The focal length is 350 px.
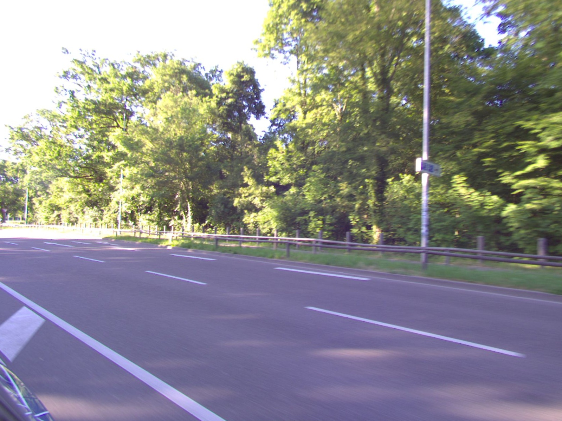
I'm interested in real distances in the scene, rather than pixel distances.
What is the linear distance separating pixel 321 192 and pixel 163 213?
22979mm

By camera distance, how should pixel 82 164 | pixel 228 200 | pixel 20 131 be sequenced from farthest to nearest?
pixel 20 131
pixel 82 164
pixel 228 200

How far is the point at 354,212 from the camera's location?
17.6 metres

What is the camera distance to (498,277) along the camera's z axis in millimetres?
7237

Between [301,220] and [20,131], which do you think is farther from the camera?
[20,131]

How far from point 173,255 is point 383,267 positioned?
8629 millimetres

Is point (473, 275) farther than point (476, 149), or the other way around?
point (476, 149)

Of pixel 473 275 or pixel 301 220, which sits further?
pixel 301 220

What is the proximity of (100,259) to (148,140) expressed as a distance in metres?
17.7

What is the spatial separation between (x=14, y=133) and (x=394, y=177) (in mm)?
61227

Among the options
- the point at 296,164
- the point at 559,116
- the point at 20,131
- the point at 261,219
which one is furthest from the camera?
the point at 20,131

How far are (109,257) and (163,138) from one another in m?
13.8

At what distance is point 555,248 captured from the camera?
10.4 m

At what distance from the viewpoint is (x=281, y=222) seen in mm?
19513

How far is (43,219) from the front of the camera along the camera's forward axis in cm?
5384

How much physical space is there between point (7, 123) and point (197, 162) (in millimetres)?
50095

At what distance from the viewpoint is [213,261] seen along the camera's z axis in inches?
480

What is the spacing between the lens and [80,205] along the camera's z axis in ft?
150

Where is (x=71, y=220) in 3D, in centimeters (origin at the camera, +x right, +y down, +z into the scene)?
(-2963, 139, 5059)

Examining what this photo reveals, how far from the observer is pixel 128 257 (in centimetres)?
1367

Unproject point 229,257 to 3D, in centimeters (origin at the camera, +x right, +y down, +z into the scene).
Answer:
(-195, 175, 1341)

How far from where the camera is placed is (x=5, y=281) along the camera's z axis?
8.25 m

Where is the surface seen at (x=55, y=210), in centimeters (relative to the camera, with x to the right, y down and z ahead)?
(-3493, 3, 5538)
